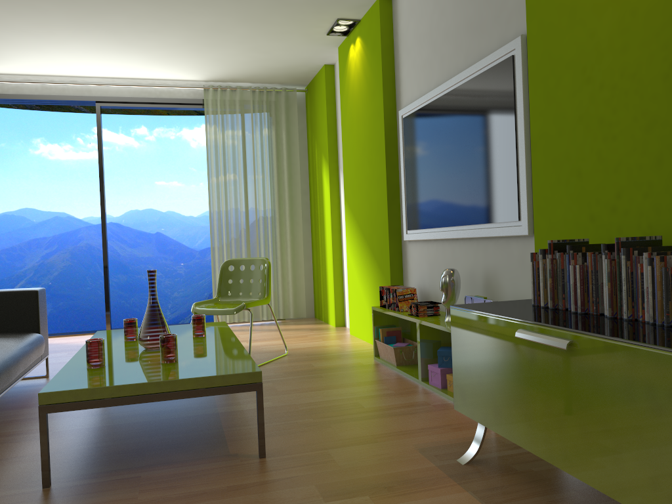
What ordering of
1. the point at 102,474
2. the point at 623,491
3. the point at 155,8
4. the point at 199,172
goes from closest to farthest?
1. the point at 623,491
2. the point at 102,474
3. the point at 155,8
4. the point at 199,172

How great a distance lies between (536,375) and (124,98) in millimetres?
5600

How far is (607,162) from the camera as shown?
83.4 inches

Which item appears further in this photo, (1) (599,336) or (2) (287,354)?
(2) (287,354)

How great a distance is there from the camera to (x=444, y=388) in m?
3.19

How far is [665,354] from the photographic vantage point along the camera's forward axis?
1268 mm

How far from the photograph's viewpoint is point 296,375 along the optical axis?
12.4ft

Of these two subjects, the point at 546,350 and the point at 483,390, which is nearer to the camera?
the point at 546,350

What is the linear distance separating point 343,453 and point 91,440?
1165 mm

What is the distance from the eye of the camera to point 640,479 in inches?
53.2

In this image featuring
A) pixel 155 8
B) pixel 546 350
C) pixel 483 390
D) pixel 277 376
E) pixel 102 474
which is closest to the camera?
pixel 546 350

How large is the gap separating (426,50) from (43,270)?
32.9 ft

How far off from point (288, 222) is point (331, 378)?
3.11 meters

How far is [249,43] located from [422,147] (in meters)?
2.19

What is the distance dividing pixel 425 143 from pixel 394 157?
0.55m

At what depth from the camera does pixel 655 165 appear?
1.91 m

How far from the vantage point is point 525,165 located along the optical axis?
2.73 meters

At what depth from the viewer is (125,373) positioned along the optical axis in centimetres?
236

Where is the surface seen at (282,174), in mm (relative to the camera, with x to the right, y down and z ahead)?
(-598, -861, 6502)

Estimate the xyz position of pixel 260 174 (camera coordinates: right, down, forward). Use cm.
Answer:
(-83, -85, 640)

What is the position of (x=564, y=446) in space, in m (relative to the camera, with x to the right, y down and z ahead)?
(0.63, 0.54, 1.62)

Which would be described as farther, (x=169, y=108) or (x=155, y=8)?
(x=169, y=108)

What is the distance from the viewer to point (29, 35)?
4739 mm
